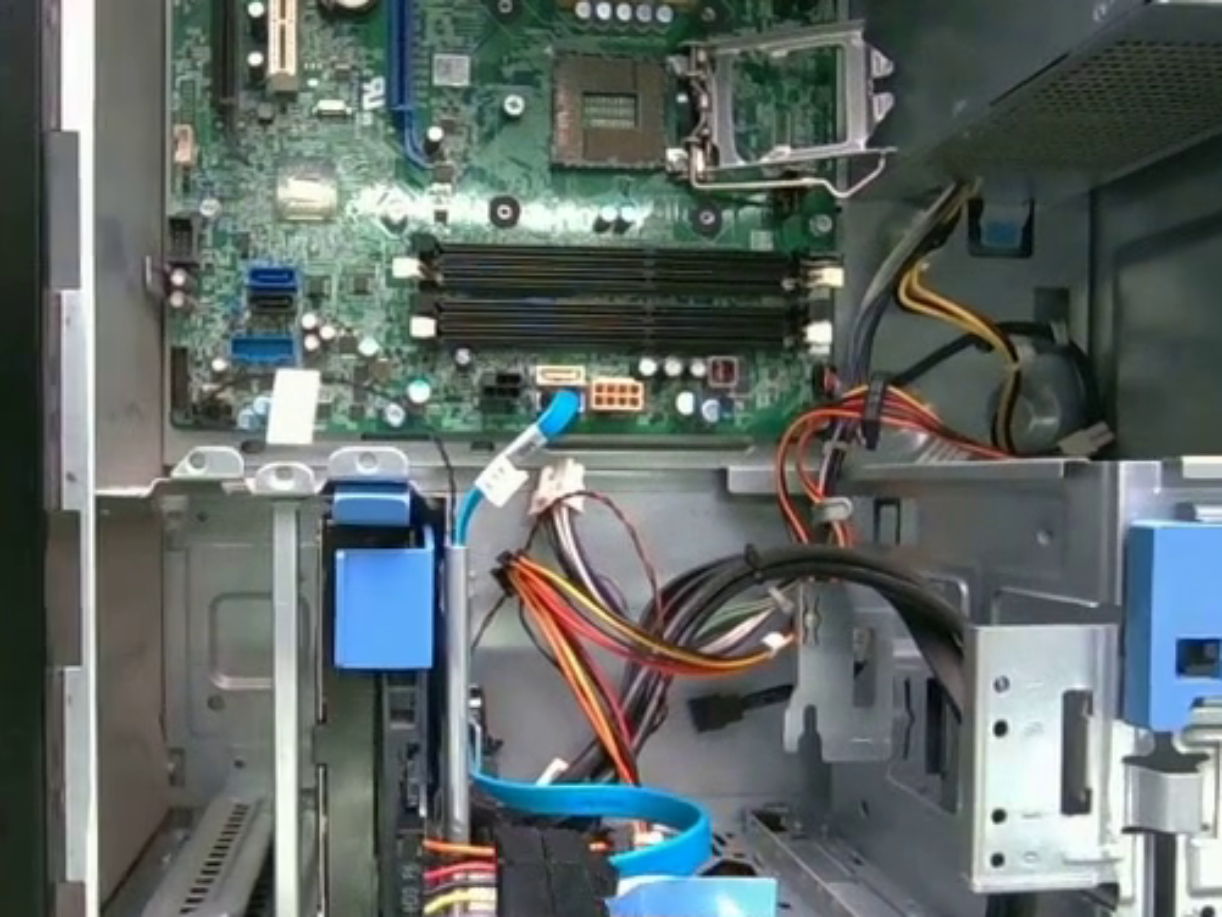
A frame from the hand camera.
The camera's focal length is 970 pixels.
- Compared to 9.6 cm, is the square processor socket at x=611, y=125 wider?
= No
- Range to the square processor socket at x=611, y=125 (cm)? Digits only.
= 35.1
